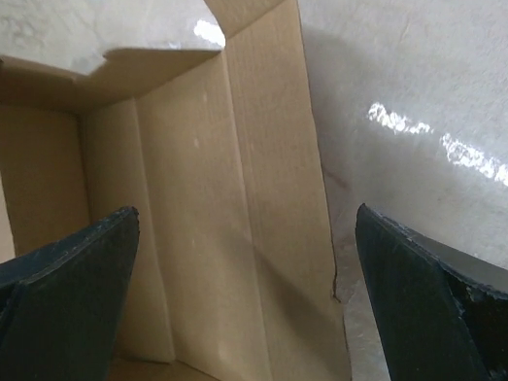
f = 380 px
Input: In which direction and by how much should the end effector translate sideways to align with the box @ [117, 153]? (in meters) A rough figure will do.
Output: 0.08 m to the left
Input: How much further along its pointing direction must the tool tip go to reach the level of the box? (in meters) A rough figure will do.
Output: 0.08 m
